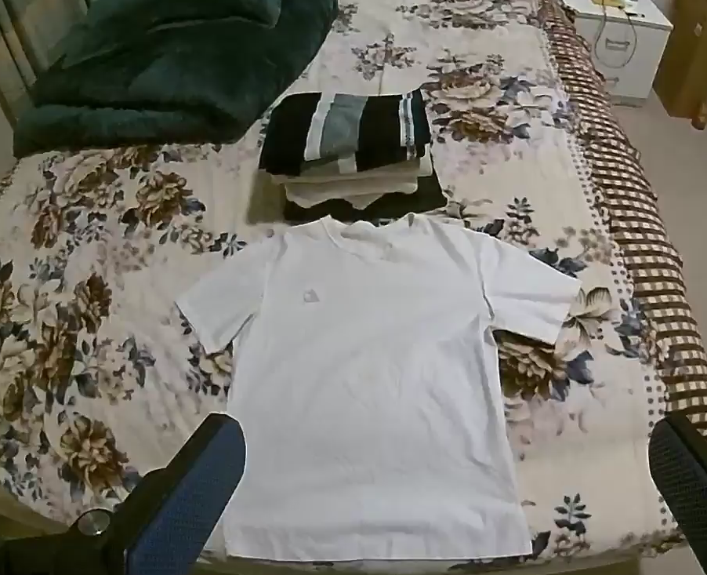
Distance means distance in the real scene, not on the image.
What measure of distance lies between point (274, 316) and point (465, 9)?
133.2 cm

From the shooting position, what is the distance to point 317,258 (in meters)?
1.01

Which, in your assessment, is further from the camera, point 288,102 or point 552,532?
point 288,102

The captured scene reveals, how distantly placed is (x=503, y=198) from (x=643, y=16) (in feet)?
4.67

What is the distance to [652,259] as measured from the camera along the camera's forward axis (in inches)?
36.00

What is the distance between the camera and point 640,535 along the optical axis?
654mm

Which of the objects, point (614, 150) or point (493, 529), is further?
point (614, 150)

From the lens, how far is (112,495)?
81.1cm

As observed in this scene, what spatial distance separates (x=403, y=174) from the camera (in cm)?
101.2

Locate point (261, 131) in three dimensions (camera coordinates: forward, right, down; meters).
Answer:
(1.261, -0.260, -0.415)

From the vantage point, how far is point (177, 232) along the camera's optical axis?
3.651 feet

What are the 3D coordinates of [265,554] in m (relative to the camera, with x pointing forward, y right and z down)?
(0.749, -0.171, 0.457)

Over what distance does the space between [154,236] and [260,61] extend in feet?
1.90

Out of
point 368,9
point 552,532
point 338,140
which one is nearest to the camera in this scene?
point 552,532

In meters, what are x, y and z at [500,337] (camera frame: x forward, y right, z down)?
(0.876, 0.272, 0.095)

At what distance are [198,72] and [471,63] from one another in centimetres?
80.7

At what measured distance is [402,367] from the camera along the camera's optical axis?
2.867ft

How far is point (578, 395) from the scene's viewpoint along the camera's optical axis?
0.79m

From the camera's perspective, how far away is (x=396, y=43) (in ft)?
4.74

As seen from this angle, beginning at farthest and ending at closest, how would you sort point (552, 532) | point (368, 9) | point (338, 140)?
point (368, 9)
point (338, 140)
point (552, 532)

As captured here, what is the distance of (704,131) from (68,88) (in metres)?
2.77

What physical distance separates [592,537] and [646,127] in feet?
6.55

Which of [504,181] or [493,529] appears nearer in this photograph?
[493,529]
